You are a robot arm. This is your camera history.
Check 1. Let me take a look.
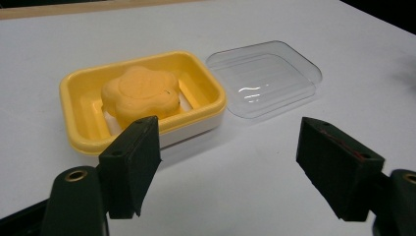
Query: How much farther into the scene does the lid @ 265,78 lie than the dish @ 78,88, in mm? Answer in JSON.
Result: {"answer_mm": 84}
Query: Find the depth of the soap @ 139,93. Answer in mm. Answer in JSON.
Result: {"answer_mm": 168}
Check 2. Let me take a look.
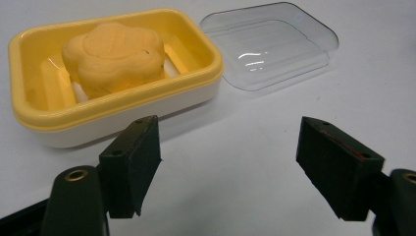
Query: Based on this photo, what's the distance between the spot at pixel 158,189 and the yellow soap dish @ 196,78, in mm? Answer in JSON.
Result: {"answer_mm": 73}
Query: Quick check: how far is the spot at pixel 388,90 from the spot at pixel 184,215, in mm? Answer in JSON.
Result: {"answer_mm": 226}
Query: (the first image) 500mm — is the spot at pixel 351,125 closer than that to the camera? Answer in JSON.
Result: {"answer": true}
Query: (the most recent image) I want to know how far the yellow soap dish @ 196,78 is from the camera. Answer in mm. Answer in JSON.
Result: {"answer_mm": 140}
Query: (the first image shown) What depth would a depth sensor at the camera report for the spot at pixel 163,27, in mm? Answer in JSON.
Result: {"answer_mm": 333}
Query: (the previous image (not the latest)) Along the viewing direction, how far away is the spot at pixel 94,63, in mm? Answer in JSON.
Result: {"answer_mm": 257}
